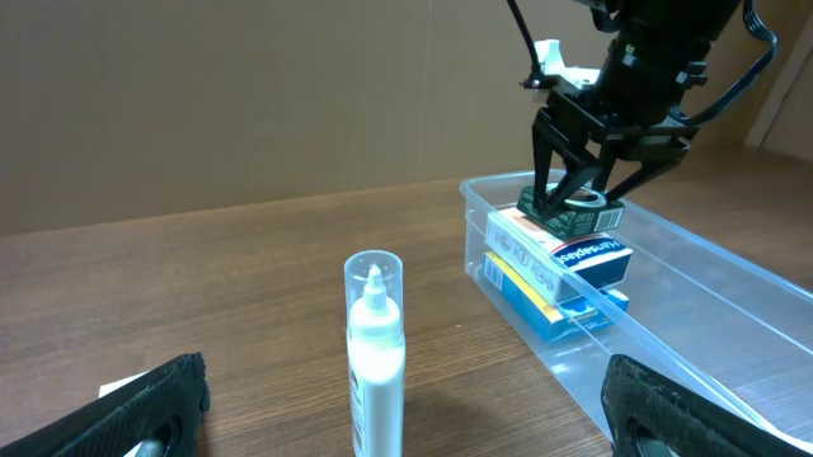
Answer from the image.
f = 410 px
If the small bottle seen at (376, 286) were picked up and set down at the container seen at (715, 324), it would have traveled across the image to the right.
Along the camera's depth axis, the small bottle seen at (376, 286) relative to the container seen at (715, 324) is closer.
